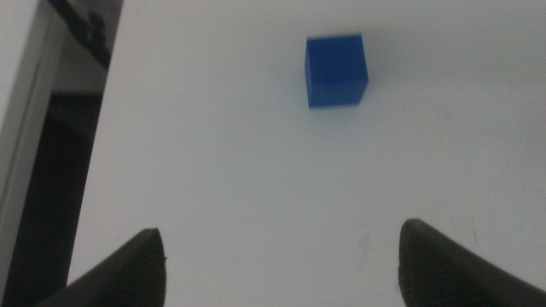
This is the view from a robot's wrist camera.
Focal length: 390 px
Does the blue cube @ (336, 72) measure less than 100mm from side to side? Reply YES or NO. YES.
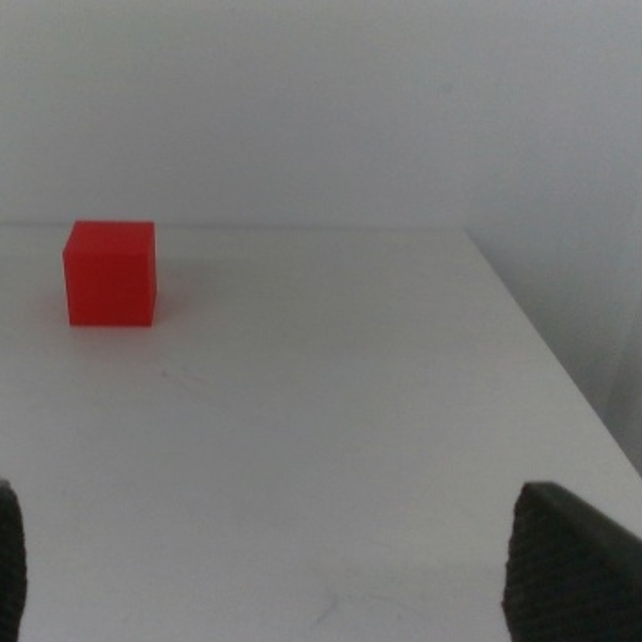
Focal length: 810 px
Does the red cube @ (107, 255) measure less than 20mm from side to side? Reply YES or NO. NO.
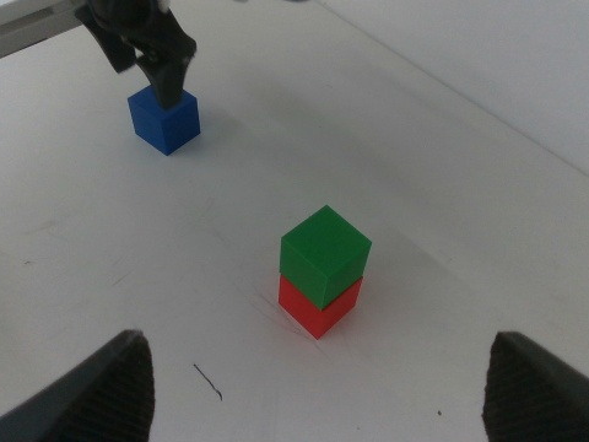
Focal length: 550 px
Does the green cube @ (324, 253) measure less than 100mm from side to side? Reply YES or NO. YES.
